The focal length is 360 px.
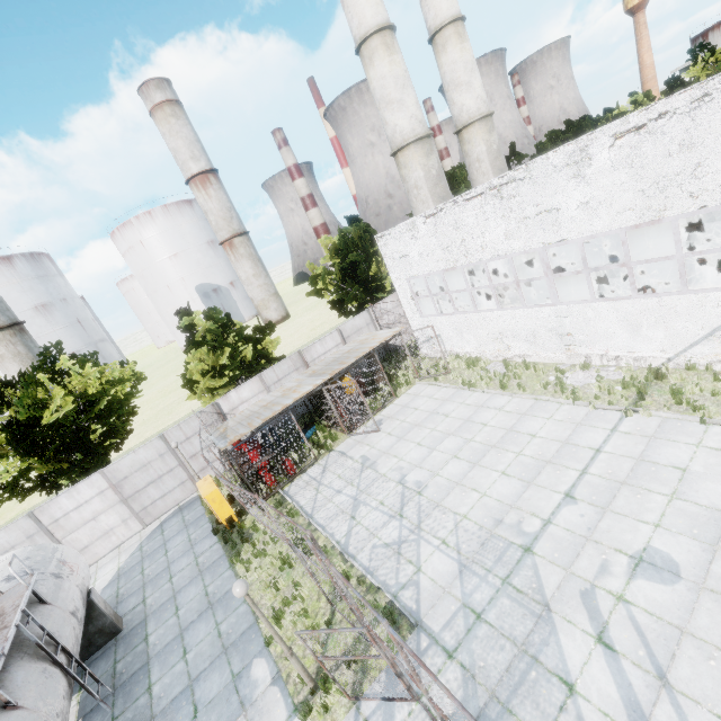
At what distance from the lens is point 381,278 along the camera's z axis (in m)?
24.8

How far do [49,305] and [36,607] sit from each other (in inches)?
3705

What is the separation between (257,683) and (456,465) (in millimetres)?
8195

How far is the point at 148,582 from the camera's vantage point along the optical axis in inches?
555

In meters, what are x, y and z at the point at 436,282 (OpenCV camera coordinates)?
(4.90, -5.05, 23.23)

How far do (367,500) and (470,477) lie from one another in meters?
3.74

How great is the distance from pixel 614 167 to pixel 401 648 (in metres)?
13.5

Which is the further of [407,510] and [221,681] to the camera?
[407,510]

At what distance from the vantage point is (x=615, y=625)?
687cm

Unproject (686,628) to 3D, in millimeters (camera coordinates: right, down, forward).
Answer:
(5806, 4763, 6418)

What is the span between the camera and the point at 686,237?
1480 cm

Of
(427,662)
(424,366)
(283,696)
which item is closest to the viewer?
(427,662)

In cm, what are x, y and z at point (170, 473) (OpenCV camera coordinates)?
(-982, 586, 1866)

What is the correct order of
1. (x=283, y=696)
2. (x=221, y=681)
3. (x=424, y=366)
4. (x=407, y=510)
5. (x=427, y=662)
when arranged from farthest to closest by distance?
1. (x=424, y=366)
2. (x=407, y=510)
3. (x=221, y=681)
4. (x=283, y=696)
5. (x=427, y=662)

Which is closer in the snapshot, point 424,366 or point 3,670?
point 3,670

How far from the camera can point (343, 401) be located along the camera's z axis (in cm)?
1783

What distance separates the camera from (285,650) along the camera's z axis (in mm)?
7633

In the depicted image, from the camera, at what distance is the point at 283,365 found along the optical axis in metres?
21.8

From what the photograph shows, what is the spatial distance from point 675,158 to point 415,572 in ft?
43.5

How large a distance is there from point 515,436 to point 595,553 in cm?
490

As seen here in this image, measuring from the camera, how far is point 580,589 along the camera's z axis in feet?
25.1

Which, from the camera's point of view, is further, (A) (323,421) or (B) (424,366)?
(B) (424,366)

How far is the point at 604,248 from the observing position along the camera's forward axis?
1716 centimetres
